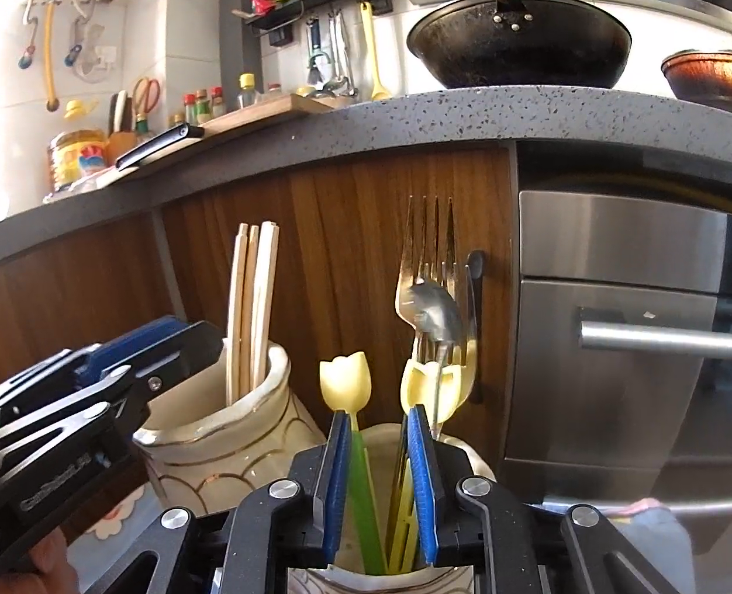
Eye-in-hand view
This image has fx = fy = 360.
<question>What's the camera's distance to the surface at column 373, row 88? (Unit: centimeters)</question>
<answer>About 80 centimetres.</answer>
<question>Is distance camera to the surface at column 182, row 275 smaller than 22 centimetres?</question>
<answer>no</answer>
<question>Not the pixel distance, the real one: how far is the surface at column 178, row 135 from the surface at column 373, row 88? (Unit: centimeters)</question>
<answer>It comes to 67 centimetres.</answer>
